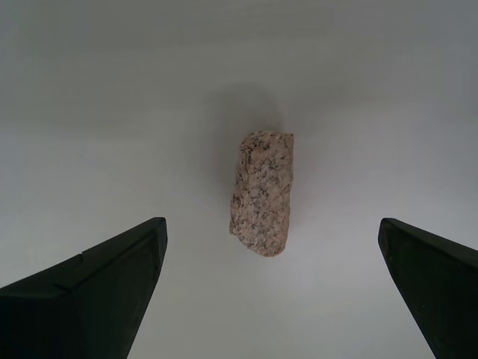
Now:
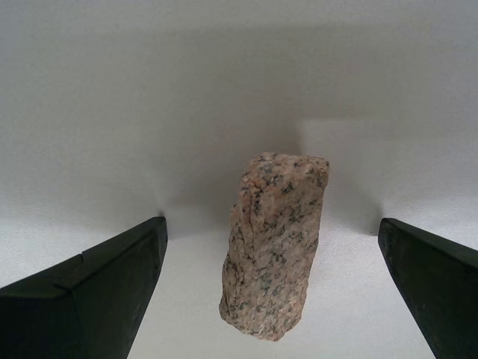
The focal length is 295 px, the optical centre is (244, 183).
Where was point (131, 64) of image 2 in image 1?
[167, 78]
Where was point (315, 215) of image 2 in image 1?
[285, 167]
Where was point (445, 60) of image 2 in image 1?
[371, 69]
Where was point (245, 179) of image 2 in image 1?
[242, 145]
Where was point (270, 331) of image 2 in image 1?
[262, 246]
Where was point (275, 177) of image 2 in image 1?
[259, 142]
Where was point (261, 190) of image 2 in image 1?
[251, 149]
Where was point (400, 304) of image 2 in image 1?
[358, 241]
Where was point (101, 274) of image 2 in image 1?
on the gripper
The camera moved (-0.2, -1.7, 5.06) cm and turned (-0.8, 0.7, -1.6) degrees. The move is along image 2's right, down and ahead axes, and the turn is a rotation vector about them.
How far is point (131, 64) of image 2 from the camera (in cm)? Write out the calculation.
Match in image 1: (167, 78)
Lens distortion: small
Corrected for the turn = (167, 78) rotated by (0.8, -0.7, 1.6) degrees = (166, 71)
Parallax in x = 166 − 131 = 35 px
Pixels from centre = 166 − 244 = -78 px
Depth = (focal length × move right − pixels from centre × move ahead) / parallax = (295 × (-0.2) − (-78) × 5.06) / 35 = (-59 − (-394.68)) / 35 = 335.68 / 35 = 9.6 cm
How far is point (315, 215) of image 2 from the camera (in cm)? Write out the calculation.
Match in image 1: (285, 167)
Lens distortion: small
Corrected for the turn = (285, 167) rotated by (0.8, -0.7, 1.6) degrees = (282, 164)
Parallax in y = 164 − 215 = -51 px
Pixels from centre = 164 − 183 = -19 px
Depth = (focal length × move down − pixels from centre × move ahead) / parallax = (295 × (-1.7) − (-19) × 5.06) / (-51) = (-501.5 − (-96.14)) / (-51) = -405.36 / (-51) = 7.9 cm
